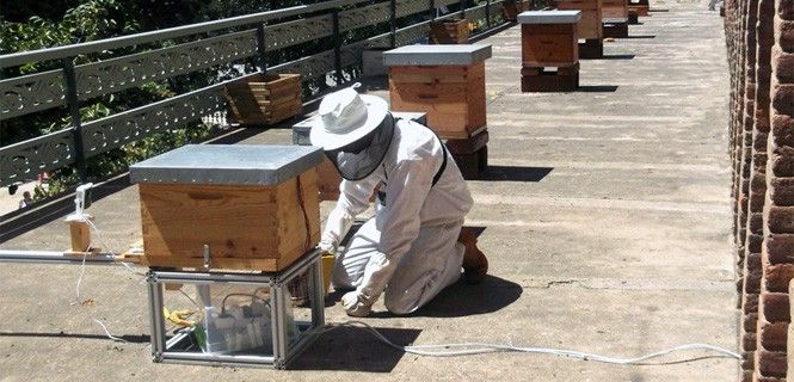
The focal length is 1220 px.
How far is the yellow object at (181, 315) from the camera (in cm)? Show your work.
Edge pixels: (164, 317), (195, 321)
Real span ≈ 18.8 cm
Span in the image = sqrt((195 - 164)^2 + (321 - 317)^2) = 31 px
Depth = focal length * real span / span in the image = 1220 * 18.8 / 31 = 739.9 cm
